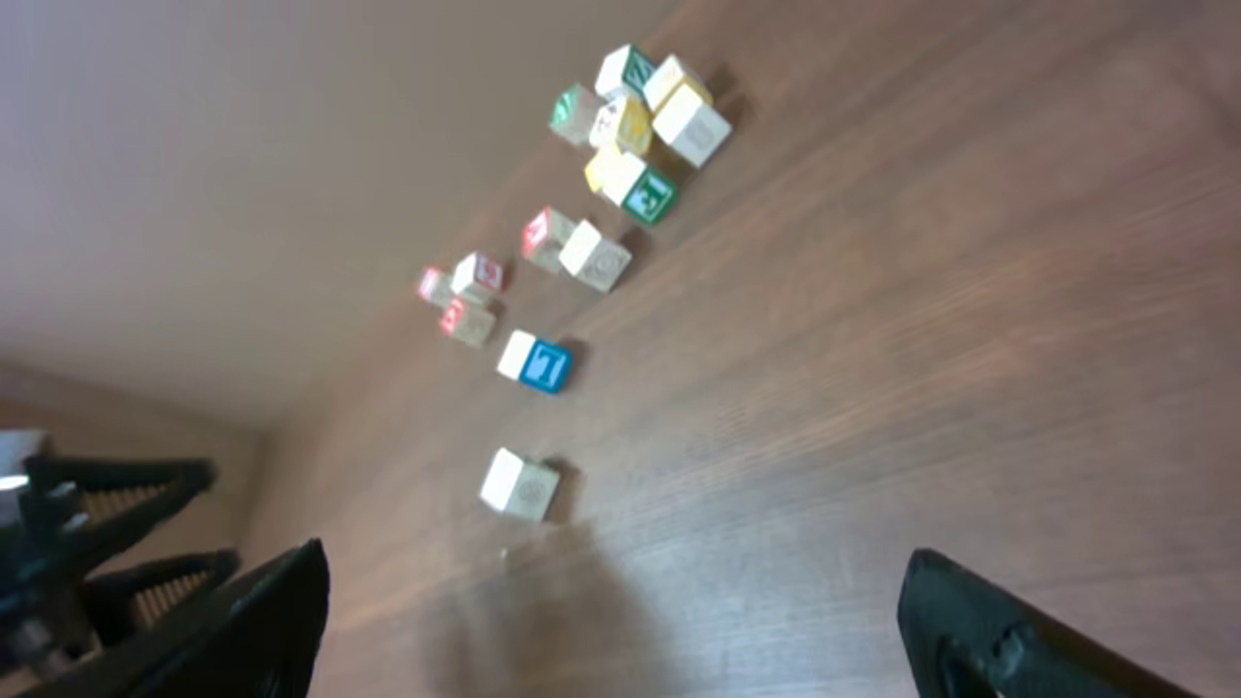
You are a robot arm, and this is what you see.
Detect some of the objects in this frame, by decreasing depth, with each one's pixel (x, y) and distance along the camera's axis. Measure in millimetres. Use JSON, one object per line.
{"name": "white cube block", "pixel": [435, 287], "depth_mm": 579}
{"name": "white cube block", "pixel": [477, 278], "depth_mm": 519}
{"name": "white cube block", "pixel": [464, 320], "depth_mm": 506}
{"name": "white cube block", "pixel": [574, 113], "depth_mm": 492}
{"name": "green letter block", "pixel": [638, 68], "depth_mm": 449}
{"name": "white cube block", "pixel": [627, 68], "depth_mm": 445}
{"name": "white cube block", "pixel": [549, 229], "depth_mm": 442}
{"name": "blue letter block", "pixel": [547, 365], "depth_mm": 402}
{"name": "white cube block", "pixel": [588, 256], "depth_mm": 388}
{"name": "white cube block", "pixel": [673, 72], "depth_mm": 387}
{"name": "green letter block", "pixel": [652, 194], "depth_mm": 385}
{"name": "white cube block", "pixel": [687, 123], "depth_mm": 362}
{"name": "white cube block", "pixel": [514, 485], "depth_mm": 355}

